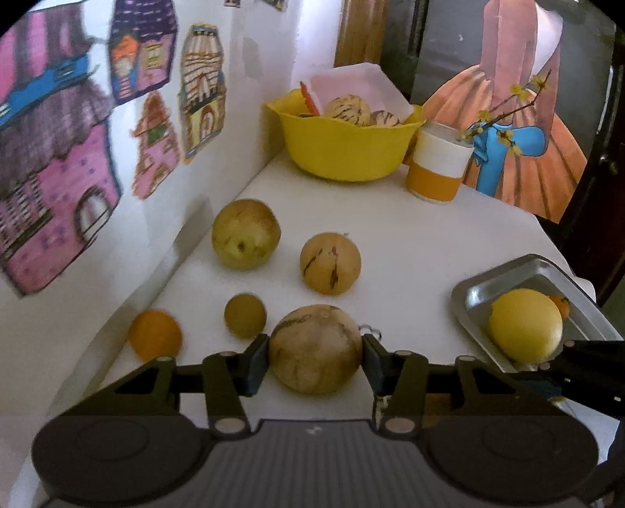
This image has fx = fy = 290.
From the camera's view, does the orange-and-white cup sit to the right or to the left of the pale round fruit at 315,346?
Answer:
right
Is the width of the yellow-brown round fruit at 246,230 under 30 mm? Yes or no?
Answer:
no
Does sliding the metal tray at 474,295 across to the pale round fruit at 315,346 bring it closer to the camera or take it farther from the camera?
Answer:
closer
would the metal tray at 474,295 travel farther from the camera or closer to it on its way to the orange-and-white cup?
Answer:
farther
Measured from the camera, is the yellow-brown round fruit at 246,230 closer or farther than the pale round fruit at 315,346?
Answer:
farther
